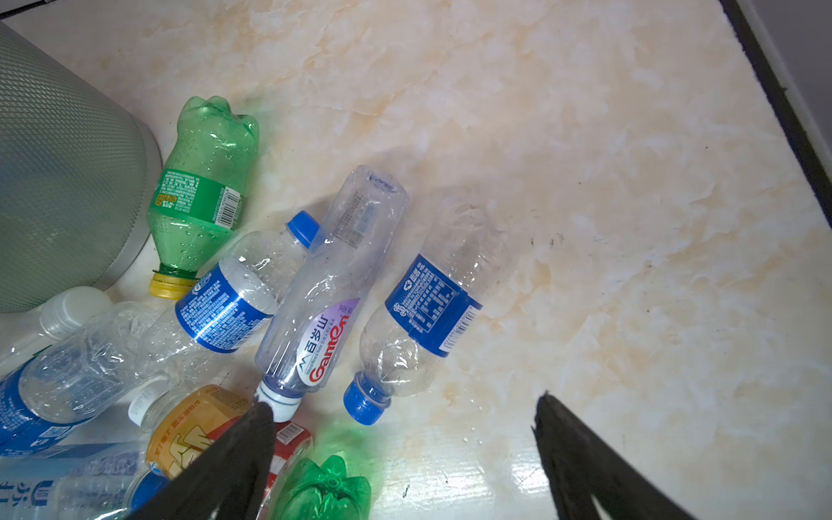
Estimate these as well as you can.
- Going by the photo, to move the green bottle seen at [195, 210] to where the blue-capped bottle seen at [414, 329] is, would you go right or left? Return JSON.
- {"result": "right"}
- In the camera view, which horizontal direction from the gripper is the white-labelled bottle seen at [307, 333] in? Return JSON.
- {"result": "left"}
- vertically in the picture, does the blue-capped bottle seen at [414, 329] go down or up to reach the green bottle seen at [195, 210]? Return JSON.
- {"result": "up"}
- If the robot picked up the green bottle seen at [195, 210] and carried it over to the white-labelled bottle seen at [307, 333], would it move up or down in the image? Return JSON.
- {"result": "down"}
